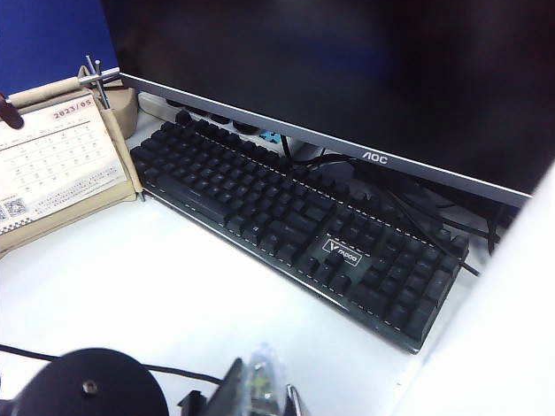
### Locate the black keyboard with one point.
<297, 225>

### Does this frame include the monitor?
Yep

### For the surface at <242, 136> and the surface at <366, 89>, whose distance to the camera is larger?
The surface at <242, 136>

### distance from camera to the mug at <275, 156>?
Not in this picture

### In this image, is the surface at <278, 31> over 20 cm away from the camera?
Yep

